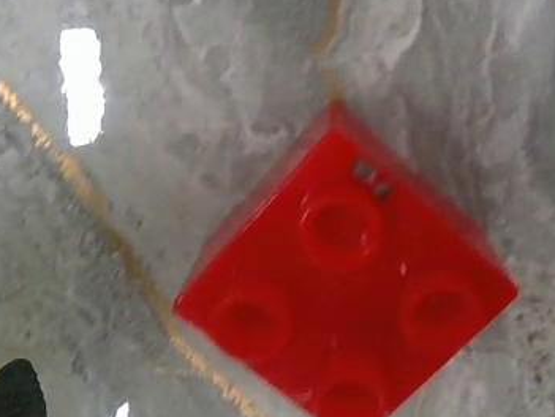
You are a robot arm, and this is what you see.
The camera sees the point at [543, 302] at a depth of 9.7cm.
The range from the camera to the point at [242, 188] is 9.5cm.
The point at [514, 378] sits 10.1cm from the camera.
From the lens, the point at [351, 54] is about 8.7cm away.
